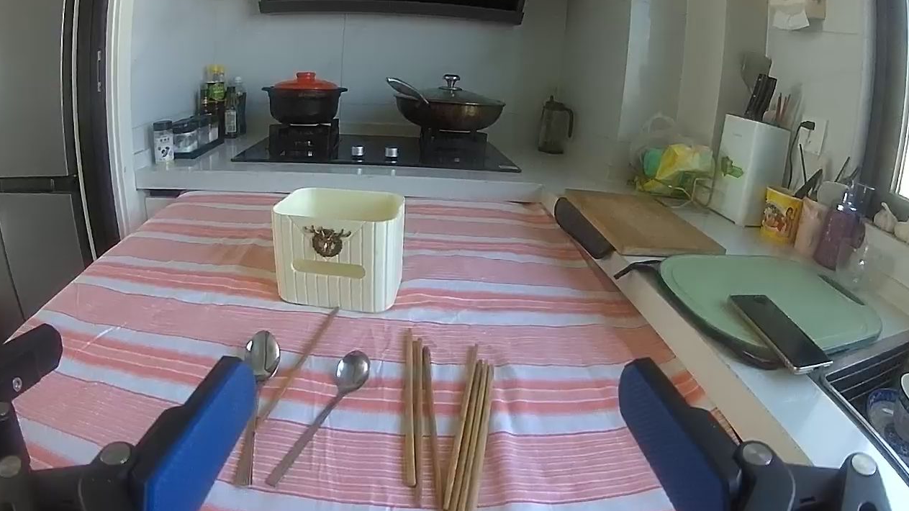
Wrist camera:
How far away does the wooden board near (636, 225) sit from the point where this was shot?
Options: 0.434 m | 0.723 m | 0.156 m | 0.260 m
0.723 m
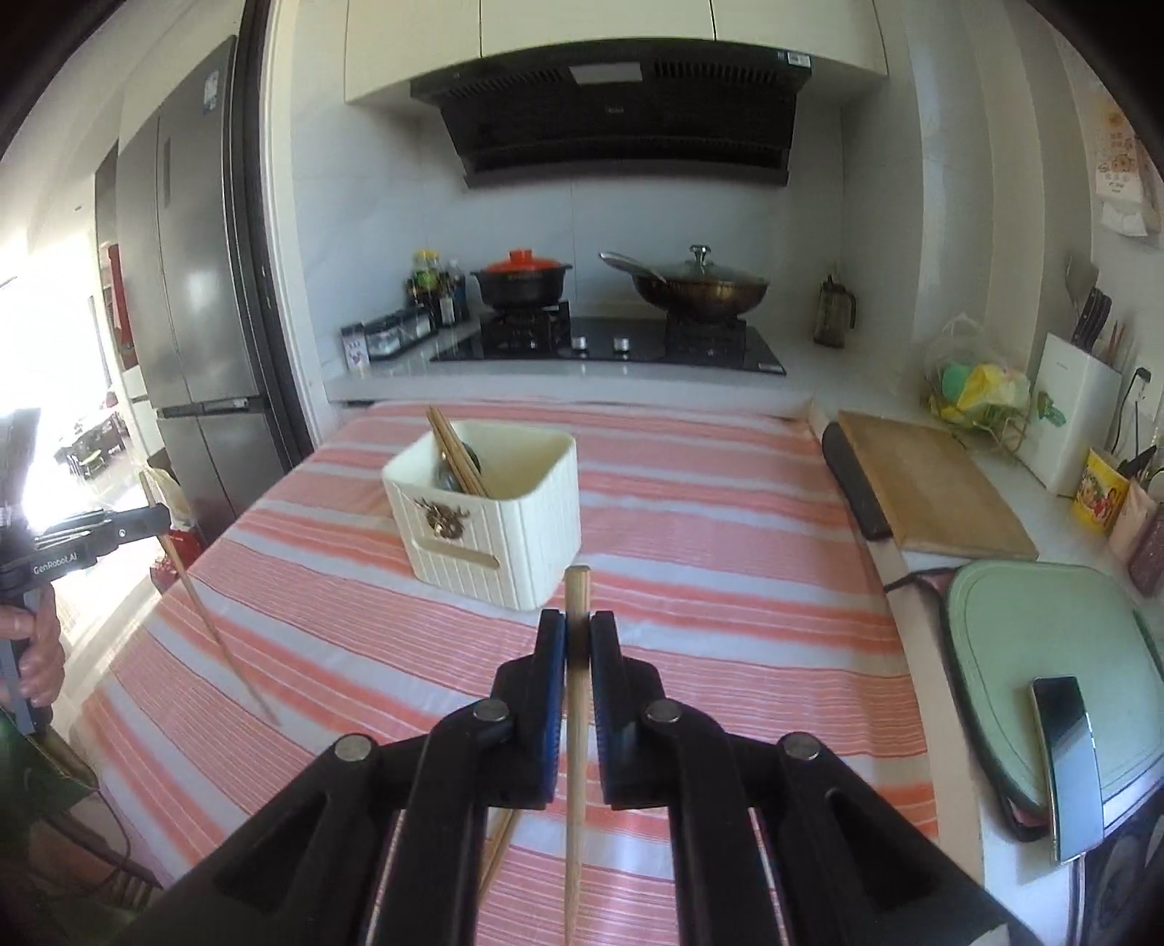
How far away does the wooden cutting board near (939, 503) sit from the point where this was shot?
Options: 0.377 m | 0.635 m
0.377 m
